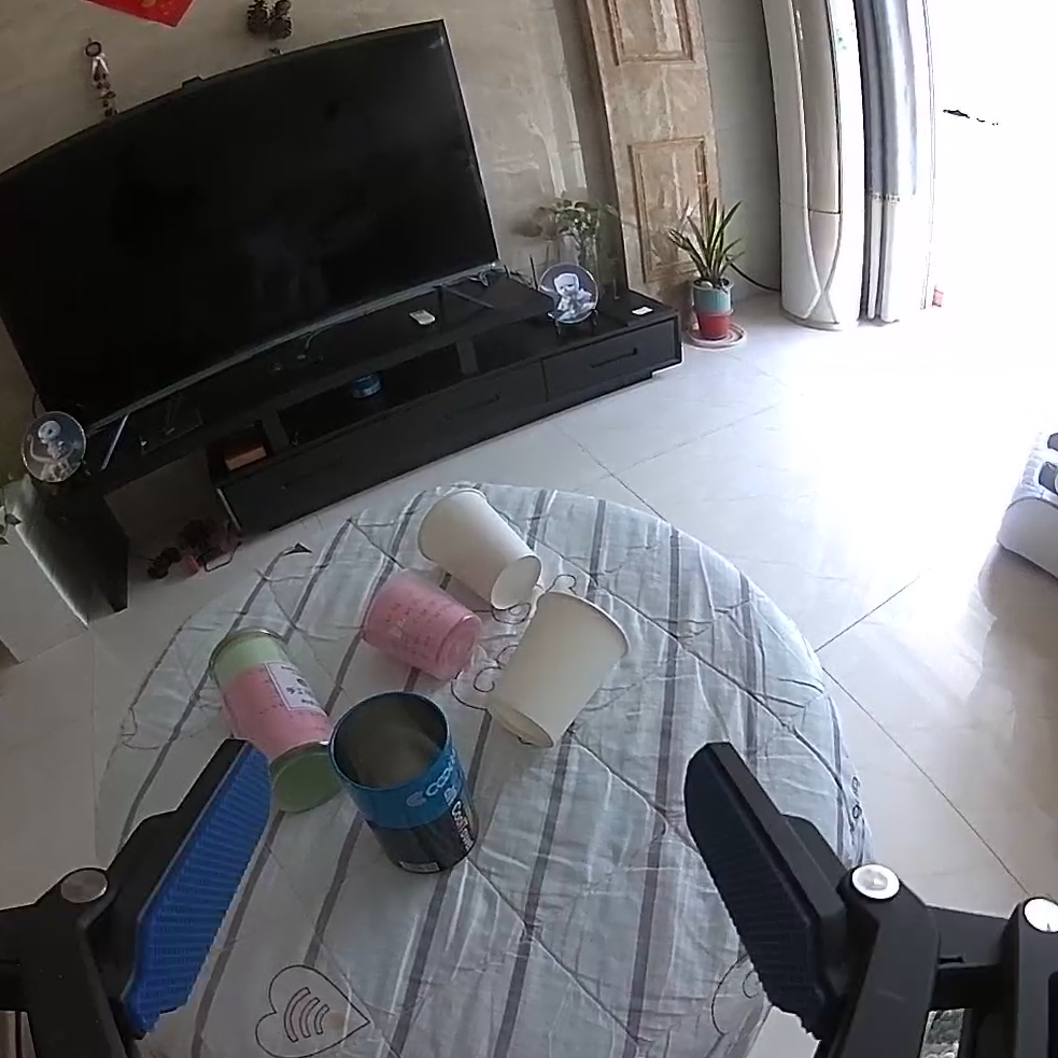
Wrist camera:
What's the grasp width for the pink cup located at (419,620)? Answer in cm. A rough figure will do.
About 9 cm.
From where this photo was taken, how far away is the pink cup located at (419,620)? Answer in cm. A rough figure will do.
Roughly 49 cm.
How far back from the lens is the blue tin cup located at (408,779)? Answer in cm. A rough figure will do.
33 cm or so.
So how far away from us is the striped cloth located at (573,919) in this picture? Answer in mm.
The depth is 355 mm.
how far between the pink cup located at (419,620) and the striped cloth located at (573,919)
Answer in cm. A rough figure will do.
About 24 cm apart.
